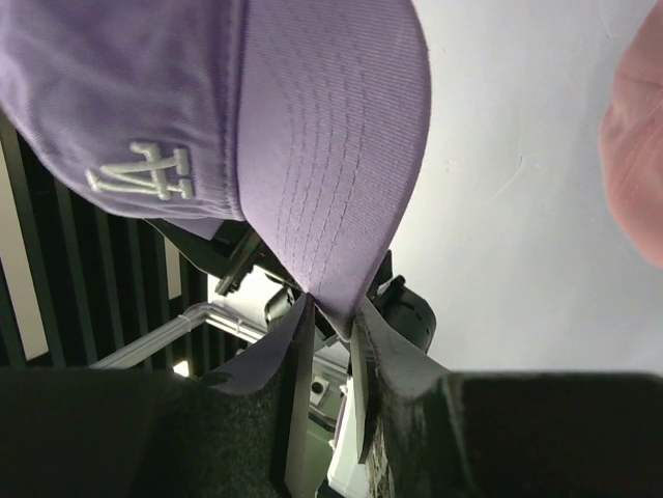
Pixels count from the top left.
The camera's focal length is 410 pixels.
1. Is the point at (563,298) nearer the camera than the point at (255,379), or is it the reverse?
the point at (255,379)
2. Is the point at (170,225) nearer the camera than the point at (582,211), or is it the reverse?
the point at (170,225)
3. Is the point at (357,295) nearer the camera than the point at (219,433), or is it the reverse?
the point at (219,433)
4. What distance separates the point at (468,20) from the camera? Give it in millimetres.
approx. 524 millimeters
